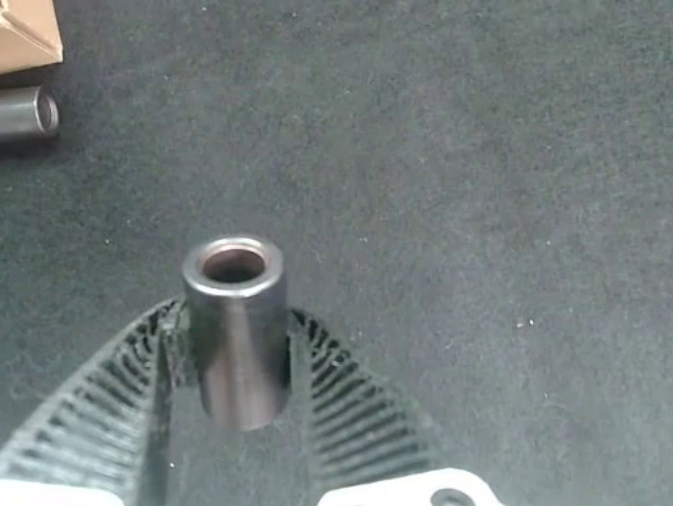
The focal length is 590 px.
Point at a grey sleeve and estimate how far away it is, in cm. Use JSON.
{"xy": [236, 324], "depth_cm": 10.9}
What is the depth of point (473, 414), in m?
0.203
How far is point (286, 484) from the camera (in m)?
0.208
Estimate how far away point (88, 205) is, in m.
0.218
